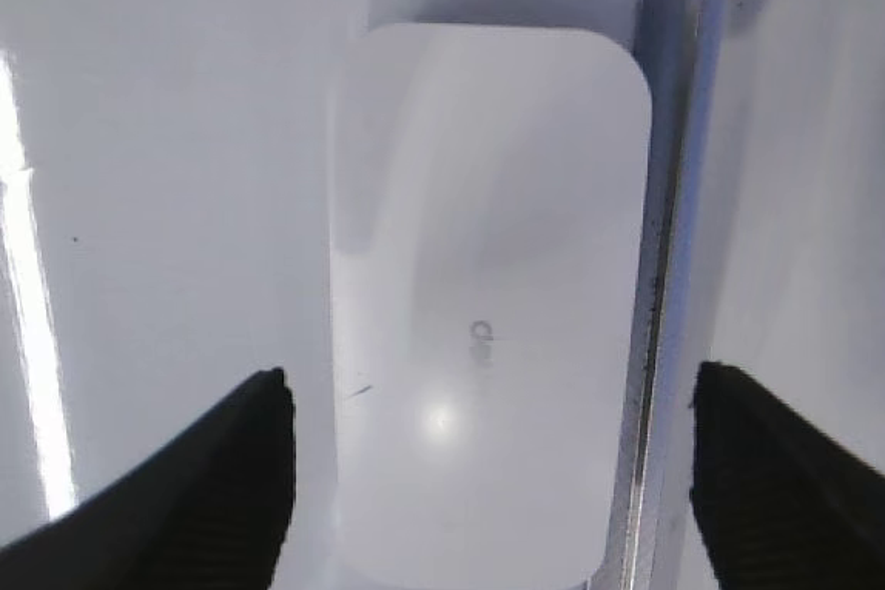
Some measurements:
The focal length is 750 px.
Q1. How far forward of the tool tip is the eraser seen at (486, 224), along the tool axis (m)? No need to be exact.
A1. 0.04 meters

